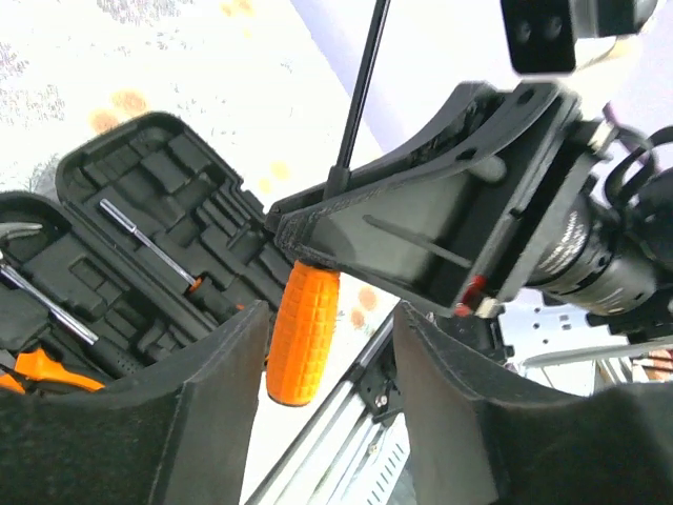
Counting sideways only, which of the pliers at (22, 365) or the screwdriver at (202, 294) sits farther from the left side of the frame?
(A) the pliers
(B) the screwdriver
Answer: (B)
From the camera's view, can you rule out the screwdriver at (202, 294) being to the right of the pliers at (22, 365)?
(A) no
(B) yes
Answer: (A)
